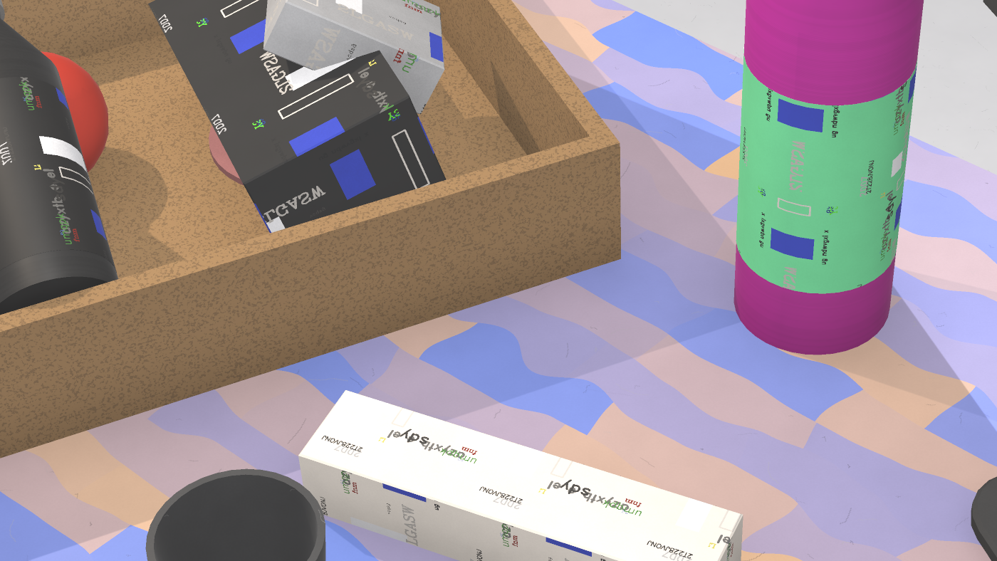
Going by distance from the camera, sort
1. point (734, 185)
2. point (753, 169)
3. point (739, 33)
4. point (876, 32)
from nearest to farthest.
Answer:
point (876, 32)
point (753, 169)
point (734, 185)
point (739, 33)

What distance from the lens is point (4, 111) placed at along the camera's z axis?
3.221ft

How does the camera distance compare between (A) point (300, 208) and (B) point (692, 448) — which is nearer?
(B) point (692, 448)

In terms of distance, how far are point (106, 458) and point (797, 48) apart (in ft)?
1.206

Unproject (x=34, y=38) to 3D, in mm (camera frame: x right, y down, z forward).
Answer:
(-262, -137, 1178)

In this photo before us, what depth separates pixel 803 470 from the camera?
3.090ft

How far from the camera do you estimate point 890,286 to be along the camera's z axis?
99.7 cm

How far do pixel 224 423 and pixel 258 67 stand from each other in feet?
0.635

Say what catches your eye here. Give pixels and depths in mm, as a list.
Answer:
- box [298,115]: 1028 mm

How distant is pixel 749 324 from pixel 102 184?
14.02 inches

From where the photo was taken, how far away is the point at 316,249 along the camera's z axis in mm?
968

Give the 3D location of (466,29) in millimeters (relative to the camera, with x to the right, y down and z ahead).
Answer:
(-18, -138, 1150)

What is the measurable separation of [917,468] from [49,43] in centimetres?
55.2

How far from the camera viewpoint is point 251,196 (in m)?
1.013

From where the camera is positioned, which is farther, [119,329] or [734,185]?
[734,185]

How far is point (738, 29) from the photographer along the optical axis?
241.3 cm

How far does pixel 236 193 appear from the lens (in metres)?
1.101

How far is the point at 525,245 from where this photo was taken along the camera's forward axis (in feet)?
3.347
